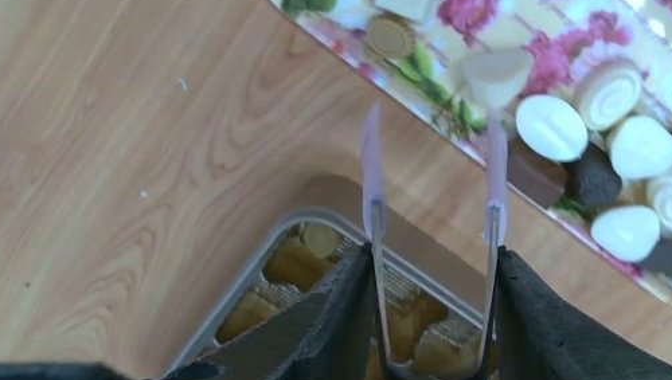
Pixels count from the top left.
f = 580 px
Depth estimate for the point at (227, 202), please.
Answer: Approximately 32.6cm.
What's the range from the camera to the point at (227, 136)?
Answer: Estimated at 31.4cm.
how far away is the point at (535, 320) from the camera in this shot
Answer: The depth is 9.2cm.
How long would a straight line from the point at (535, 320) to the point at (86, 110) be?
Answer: Estimated: 28.5cm.
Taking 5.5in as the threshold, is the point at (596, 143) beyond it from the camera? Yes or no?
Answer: Yes
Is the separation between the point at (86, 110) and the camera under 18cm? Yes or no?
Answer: No
